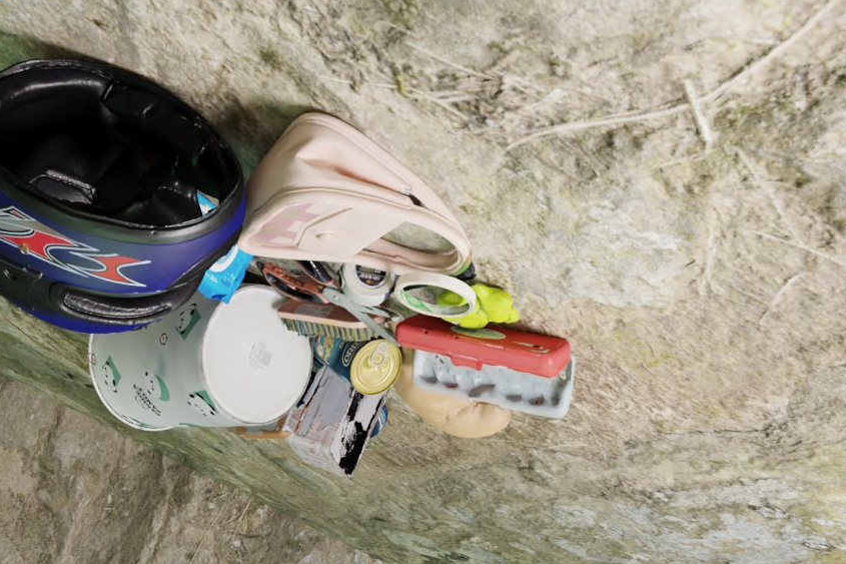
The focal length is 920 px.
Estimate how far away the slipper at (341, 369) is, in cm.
147.6
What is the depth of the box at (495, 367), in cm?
107.3
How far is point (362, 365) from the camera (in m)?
1.16
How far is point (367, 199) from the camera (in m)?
0.87
